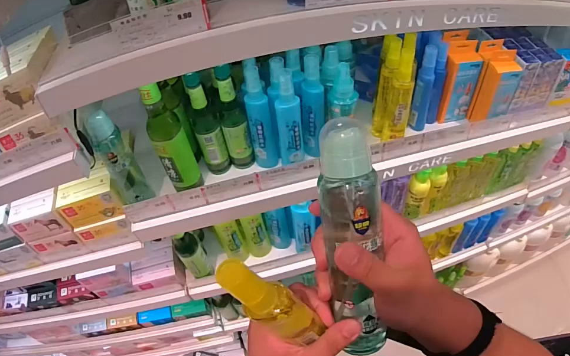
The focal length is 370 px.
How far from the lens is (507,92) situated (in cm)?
52.3

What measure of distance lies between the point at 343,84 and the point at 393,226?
0.817 ft

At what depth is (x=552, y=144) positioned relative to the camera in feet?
2.373

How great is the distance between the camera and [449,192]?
2.444 ft

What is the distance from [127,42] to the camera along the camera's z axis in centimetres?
31.8

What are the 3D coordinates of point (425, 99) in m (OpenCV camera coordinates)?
(0.226, -0.129, 0.551)

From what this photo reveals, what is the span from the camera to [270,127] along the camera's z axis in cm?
51.2

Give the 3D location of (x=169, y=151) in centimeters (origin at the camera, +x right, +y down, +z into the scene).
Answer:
(-15.6, -3.6, 47.7)

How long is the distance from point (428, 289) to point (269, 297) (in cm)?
11.7

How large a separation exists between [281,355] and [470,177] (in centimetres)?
63.9

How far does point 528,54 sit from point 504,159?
0.286 m

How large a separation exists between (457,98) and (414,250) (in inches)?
16.22

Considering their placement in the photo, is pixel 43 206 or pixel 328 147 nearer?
pixel 328 147

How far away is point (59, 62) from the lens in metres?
0.344

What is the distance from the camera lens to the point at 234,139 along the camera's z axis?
1.738 feet

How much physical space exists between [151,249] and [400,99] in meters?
0.572

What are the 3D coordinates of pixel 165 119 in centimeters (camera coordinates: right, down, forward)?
(-15.3, -7.5, 44.6)

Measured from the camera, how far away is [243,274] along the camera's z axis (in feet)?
0.647

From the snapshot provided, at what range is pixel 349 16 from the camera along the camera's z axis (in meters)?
0.337
